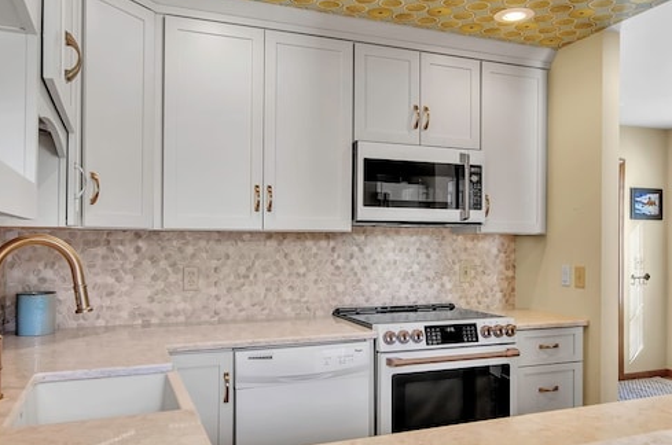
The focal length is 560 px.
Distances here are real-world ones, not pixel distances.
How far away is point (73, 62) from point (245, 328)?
1.38m

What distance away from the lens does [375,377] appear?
2578 millimetres

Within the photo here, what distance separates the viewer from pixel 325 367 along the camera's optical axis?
2466mm

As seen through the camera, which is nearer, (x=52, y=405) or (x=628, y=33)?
(x=52, y=405)

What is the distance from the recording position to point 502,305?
11.5ft

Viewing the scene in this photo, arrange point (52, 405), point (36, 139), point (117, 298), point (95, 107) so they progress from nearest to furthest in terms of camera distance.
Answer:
point (36, 139) < point (52, 405) < point (95, 107) < point (117, 298)

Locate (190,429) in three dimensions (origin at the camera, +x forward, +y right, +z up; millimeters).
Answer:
(1243, -318, -454)

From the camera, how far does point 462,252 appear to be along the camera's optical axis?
11.2ft

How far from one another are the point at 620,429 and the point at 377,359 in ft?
4.65

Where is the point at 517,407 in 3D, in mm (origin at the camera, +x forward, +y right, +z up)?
(2837, 935, -952)

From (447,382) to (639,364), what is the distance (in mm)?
3656

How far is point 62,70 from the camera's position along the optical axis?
1244 mm

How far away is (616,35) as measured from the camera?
2.96 m

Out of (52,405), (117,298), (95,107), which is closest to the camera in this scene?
(52,405)

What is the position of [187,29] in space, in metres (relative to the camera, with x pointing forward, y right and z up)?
(2.61, -0.67, 0.88)

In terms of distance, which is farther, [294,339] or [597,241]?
[597,241]

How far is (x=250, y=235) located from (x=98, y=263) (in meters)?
0.73

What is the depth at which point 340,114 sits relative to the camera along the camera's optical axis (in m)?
2.86

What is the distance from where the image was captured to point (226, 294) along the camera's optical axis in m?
2.91

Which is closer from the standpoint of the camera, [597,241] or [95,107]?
[95,107]

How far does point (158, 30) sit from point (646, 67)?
9.97 ft

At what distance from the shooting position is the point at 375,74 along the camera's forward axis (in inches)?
115

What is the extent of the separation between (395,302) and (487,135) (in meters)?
1.10
